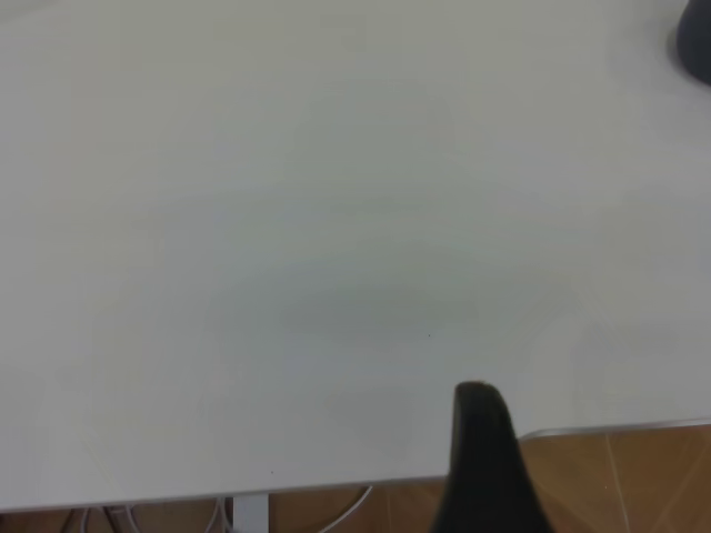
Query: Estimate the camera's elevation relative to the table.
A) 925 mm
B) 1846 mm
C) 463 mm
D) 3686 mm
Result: C)
